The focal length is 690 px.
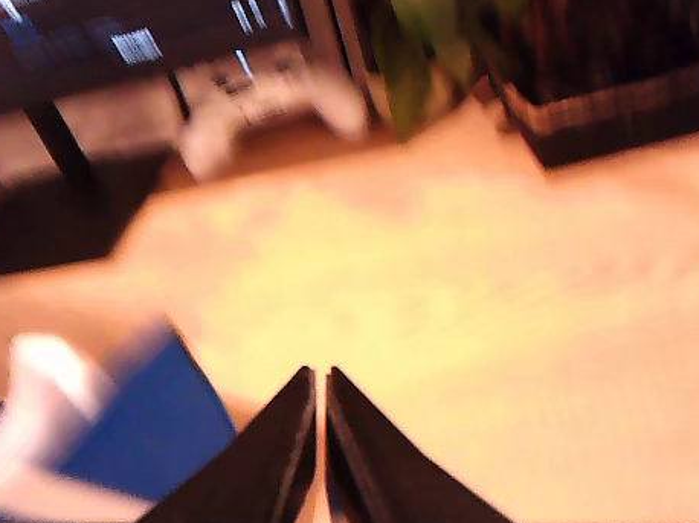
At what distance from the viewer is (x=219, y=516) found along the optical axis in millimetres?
80

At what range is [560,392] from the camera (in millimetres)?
321

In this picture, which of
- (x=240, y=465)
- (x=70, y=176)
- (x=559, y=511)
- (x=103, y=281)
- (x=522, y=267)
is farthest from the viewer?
(x=70, y=176)

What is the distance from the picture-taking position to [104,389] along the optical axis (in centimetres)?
21.7

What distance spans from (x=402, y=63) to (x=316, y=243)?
14.2cm

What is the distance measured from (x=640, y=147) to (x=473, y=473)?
0.241 metres

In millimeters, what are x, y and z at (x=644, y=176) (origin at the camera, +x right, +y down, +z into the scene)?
(178, -52, 432)

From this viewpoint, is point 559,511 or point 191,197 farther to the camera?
point 191,197

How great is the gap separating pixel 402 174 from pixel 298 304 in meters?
0.146

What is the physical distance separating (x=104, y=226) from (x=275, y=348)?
0.828 ft

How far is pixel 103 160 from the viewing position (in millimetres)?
663

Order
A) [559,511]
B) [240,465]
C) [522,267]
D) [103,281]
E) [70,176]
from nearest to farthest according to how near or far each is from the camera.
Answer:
[240,465] → [559,511] → [522,267] → [103,281] → [70,176]

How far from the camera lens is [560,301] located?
0.367 meters

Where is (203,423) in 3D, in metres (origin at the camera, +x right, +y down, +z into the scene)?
(-0.054, 0.060, 0.257)

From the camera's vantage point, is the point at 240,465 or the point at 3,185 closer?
the point at 240,465

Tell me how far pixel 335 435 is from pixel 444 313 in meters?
0.281

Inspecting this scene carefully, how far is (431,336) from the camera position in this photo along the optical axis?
371 millimetres

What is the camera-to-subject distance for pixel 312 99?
0.572 m

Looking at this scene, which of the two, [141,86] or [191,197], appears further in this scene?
[191,197]

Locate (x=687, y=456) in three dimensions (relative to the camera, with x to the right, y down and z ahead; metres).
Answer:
(0.131, 0.076, 0.282)

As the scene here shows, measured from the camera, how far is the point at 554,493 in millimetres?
284

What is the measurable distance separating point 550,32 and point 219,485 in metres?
0.431

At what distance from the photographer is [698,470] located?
27.6cm
